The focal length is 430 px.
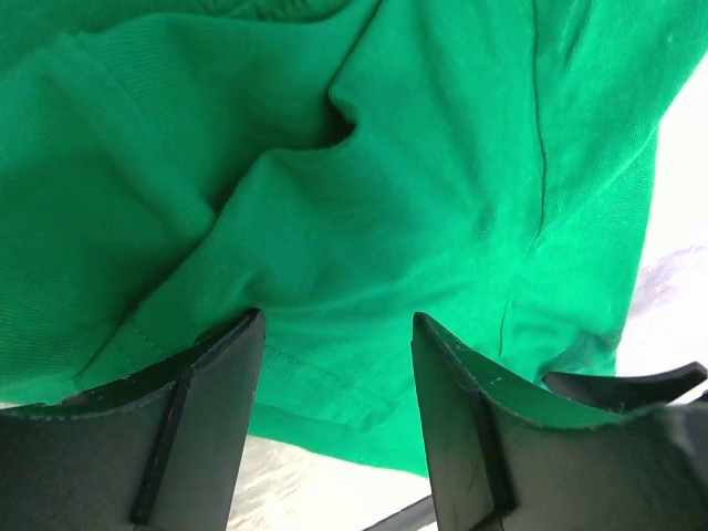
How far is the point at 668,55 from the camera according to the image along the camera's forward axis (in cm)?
17.7

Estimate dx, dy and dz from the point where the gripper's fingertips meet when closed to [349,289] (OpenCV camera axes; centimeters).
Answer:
(0.5, -1.0, 1.1)

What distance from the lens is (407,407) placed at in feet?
0.830

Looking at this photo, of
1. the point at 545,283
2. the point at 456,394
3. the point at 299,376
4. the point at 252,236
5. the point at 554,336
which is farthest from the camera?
the point at 554,336

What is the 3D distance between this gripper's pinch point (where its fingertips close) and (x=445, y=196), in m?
0.064

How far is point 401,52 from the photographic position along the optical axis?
0.124 meters

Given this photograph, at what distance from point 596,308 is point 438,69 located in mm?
253

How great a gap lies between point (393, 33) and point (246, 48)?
4.3 centimetres

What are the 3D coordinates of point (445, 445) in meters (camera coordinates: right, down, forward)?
(0.020, 0.039, 0.095)

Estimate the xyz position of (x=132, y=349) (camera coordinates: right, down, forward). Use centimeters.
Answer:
(-6.5, 2.4, 12.8)

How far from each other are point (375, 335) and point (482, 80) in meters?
0.110

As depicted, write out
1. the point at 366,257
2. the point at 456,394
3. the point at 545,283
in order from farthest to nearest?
the point at 545,283 > the point at 366,257 > the point at 456,394

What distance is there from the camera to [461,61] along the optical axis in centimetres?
13.4

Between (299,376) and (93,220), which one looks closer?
(93,220)

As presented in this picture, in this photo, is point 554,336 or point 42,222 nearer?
point 42,222

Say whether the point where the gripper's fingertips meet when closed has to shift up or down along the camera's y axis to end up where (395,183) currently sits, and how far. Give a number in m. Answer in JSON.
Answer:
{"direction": "up", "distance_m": 0.047}

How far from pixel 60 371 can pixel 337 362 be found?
0.103 metres

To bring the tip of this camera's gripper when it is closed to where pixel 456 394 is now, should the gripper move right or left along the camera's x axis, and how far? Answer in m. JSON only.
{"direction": "right", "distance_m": 0.026}

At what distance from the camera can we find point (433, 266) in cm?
18.8

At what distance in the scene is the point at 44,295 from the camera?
0.108 meters

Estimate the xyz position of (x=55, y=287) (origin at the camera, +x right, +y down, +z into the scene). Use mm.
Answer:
(-75, 5, 109)

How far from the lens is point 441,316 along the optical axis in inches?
8.71

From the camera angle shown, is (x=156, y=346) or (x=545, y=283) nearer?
(x=156, y=346)

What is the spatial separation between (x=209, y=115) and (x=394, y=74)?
55mm

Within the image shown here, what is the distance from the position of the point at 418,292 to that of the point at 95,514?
0.152 meters

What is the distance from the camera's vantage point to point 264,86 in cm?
11.1

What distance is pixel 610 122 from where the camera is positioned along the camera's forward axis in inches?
7.47
